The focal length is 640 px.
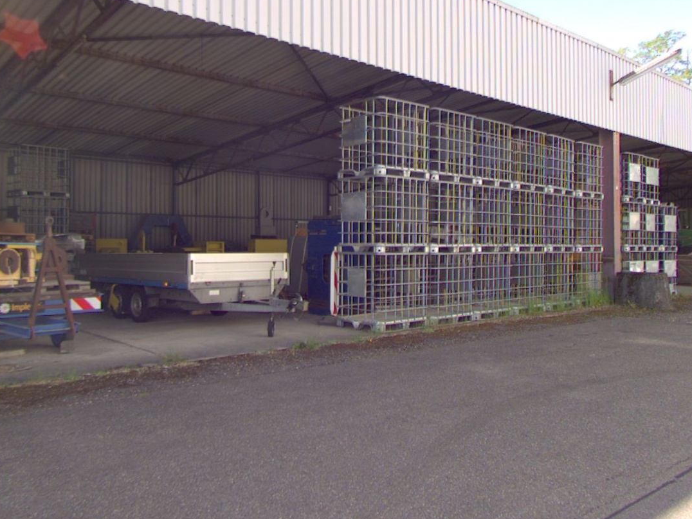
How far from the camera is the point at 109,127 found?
18072 millimetres

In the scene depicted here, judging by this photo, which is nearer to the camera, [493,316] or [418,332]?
[418,332]

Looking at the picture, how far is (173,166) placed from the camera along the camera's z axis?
22.6m

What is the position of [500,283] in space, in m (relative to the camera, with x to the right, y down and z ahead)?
(2.86, 0.43, 12.15)

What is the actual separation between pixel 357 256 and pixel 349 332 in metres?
1.94

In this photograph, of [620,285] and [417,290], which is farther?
[620,285]

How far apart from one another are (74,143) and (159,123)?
11.2ft

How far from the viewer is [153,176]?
877 inches

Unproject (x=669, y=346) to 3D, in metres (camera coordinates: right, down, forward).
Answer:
(4.43, 1.13, 9.09)

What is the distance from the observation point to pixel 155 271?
32.0ft

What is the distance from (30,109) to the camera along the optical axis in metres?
16.0

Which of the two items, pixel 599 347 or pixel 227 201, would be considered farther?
pixel 227 201

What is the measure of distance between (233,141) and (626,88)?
11086 mm

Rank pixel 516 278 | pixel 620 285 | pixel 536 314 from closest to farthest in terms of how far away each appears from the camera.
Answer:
pixel 536 314
pixel 516 278
pixel 620 285

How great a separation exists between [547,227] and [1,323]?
11.5m

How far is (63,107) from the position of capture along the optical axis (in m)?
16.0

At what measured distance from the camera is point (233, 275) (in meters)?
9.56

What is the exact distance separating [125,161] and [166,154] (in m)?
1.44

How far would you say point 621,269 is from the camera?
14813 millimetres

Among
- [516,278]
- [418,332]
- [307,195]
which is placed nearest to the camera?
[418,332]

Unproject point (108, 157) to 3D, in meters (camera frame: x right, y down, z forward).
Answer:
(-8.06, -3.30, 21.06)

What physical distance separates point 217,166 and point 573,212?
13723mm

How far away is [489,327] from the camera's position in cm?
1056
